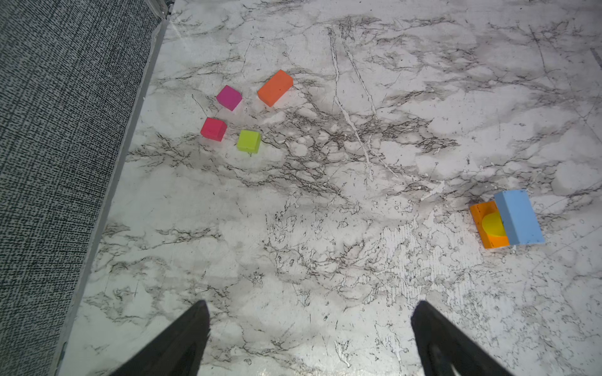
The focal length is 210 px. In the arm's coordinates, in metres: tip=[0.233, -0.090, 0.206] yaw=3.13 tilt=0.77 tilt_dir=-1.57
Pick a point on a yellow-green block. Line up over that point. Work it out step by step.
Yellow-green block: at (249, 140)
Going straight down, the gripper lands at: (309, 280)
Gap right in the image ~ -0.093 m
Gap up in the image ~ 0.197 m
Image right, in the arm's axes = (cos(yaw), sin(yaw)) = (cos(3.13), sin(3.13)) = (-1.000, 0.012)
Image up, in the arm's axes = (-sin(yaw), cos(yaw)) = (-0.012, -1.000)
Move = gap right * image right + gap up * image up = -0.093 * (-1.000, 0.012) + 0.197 * (-0.012, -1.000) = (0.091, -0.198) m
Goal = tip + move = (0.233, -0.090) + (0.091, -0.198) = (0.324, -0.288) m
Distance to move = sqrt(0.091**2 + (-0.198)**2) = 0.218 m
Lined up to begin with (within 0.02 m)? 0.218 >= 0.02, so no
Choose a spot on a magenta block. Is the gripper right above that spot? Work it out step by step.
Magenta block: at (229, 97)
Going straight down, the gripper lands at: (309, 280)
Gap right in the image ~ -0.136 m
Gap up in the image ~ 0.277 m
Image right, in the arm's axes = (cos(yaw), sin(yaw)) = (cos(3.13), sin(3.13)) = (-1.000, 0.012)
Image up, in the arm's axes = (-sin(yaw), cos(yaw)) = (-0.012, -1.000)
Move = gap right * image right + gap up * image up = -0.136 * (-1.000, 0.012) + 0.277 * (-0.012, -1.000) = (0.133, -0.279) m
Goal = tip + move = (0.233, -0.090) + (0.133, -0.279) = (0.366, -0.369) m
Distance to move = sqrt(0.133**2 + (-0.279)**2) = 0.309 m
Lined up (within 0.02 m)? 0.309 >= 0.02, so no
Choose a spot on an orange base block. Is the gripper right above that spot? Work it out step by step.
Orange base block: at (481, 209)
Going straight down, the gripper lands at: (309, 280)
Gap right in the image ~ 0.241 m
Gap up in the image ~ 0.086 m
Image right, in the arm's axes = (cos(yaw), sin(yaw)) = (cos(3.13), sin(3.13)) = (-1.000, 0.012)
Image up, in the arm's axes = (-sin(yaw), cos(yaw)) = (-0.012, -1.000)
Move = gap right * image right + gap up * image up = 0.241 * (-1.000, 0.012) + 0.086 * (-0.012, -1.000) = (-0.242, -0.083) m
Goal = tip + move = (0.233, -0.090) + (-0.242, -0.083) = (-0.009, -0.173) m
Distance to move = sqrt((-0.242)**2 + (-0.083)**2) = 0.256 m
Lined up (within 0.02 m)? 0.256 >= 0.02, so no
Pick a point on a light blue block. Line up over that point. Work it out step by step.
Light blue block: at (519, 220)
Going straight down, the gripper lands at: (309, 280)
Gap right in the image ~ 0.244 m
Gap up in the image ~ 0.063 m
Image right, in the arm's axes = (cos(yaw), sin(yaw)) = (cos(3.13), sin(3.13)) = (-1.000, 0.012)
Image up, in the arm's axes = (-sin(yaw), cos(yaw)) = (-0.012, -1.000)
Move = gap right * image right + gap up * image up = 0.244 * (-1.000, 0.012) + 0.063 * (-0.012, -1.000) = (-0.245, -0.060) m
Goal = tip + move = (0.233, -0.090) + (-0.245, -0.060) = (-0.012, -0.150) m
Distance to move = sqrt((-0.245)**2 + (-0.060)**2) = 0.252 m
Lined up to begin with (within 0.02 m)? 0.252 >= 0.02, so no
